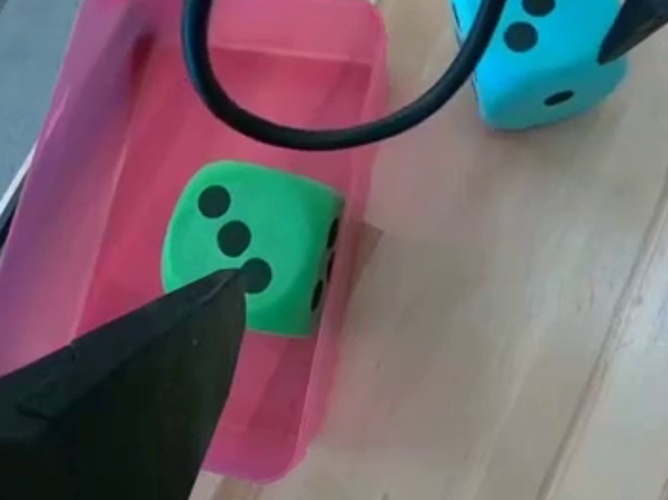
Operator: Which vertical rule-of-thirds line is the teal soft cube die at (x=542, y=81) nearer to: left or right?
Robot: right
Operator: Claim one: the green die at (x=254, y=216) sits left of the teal soft cube die at (x=542, y=81). Claim two: the green die at (x=254, y=216) sits right of the teal soft cube die at (x=542, y=81). Which claim is false, the first claim or the second claim?
Robot: the second claim
